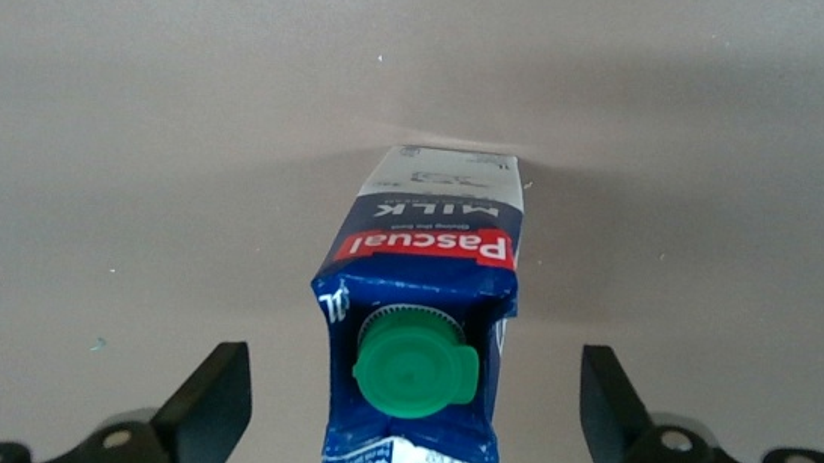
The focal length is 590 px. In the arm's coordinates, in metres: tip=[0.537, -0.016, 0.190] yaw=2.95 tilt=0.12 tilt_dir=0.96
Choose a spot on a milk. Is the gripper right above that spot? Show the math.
Milk: at (415, 350)
Where the gripper would land: (415, 377)
Offset right in the image ≈ 0.000 m
Offset up in the image ≈ 0.008 m
Image right, in the arm's axes = (cos(yaw), sin(yaw)) = (cos(2.95), sin(2.95)) = (-0.982, 0.190)
Image up, in the arm's axes = (-sin(yaw), cos(yaw)) = (-0.190, -0.982)
Move = offset right × image right + offset up × image up = 0.000 × (-0.982, 0.190) + 0.008 × (-0.190, -0.982) = (-0.002, -0.008) m
Goal = tip + move = (0.537, -0.016) + (-0.002, -0.008) = (0.535, -0.024) m
Length of the move = √((-0.002)² + (-0.008)²) = 0.008 m
Lined up (within 0.02 m)? 0.008 < 0.02, so yes
